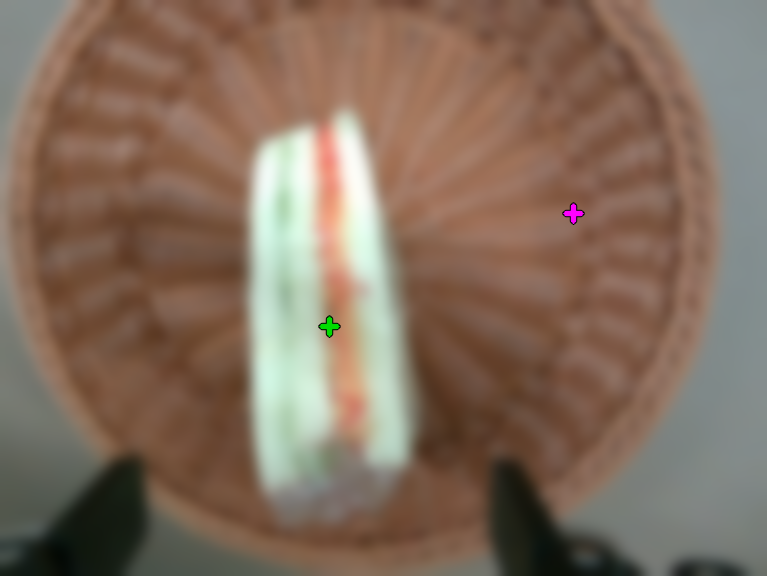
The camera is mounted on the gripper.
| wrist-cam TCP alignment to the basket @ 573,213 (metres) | 0.108 right, 0.065 up |
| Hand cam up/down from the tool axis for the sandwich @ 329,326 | up |
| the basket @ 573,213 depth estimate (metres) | 0.268 |
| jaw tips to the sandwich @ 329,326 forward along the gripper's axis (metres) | 0.037 |
